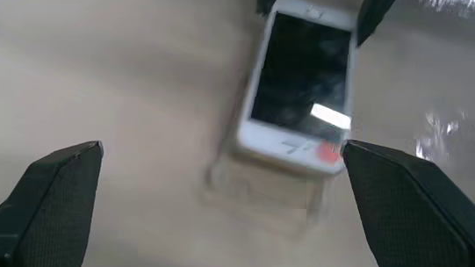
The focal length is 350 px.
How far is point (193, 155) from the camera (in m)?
0.179
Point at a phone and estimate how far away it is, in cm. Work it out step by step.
Position in the image: (296, 120)
Endpoints: (251, 74), (351, 96)
Apparent size = √((351 − 251)² + (96 − 74)²) = 102 px
Real size ≈ 5.8 cm
Depth = focal length × real size ÷ apparent size = 350 × 5.8 ÷ 102 = 19.9 cm
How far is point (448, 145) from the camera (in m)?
0.193
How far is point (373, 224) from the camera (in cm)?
8.5
